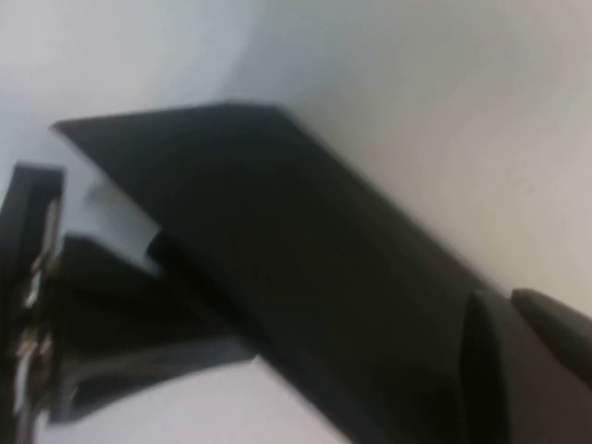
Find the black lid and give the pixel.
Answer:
(277, 231)

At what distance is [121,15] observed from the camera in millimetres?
235

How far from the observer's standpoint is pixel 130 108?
242mm

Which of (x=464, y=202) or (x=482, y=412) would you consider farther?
(x=464, y=202)

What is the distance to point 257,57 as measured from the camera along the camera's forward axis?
21.4 cm

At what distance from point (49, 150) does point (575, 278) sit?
0.228 metres

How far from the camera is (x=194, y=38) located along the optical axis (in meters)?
0.223

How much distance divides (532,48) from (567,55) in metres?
0.010

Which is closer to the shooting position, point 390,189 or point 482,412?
point 482,412

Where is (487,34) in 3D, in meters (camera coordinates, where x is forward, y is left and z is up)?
(0.180, -0.061, 0.063)

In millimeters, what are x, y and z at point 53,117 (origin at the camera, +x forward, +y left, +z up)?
(262, 112, 54)

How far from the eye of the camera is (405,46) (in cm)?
19.1

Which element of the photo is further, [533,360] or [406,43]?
[406,43]

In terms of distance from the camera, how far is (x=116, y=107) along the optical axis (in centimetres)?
24.6

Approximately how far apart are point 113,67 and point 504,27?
6.18 inches

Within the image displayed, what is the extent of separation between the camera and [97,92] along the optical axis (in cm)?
24.8

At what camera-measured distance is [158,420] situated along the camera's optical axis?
263mm

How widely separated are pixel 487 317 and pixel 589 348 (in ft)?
0.057
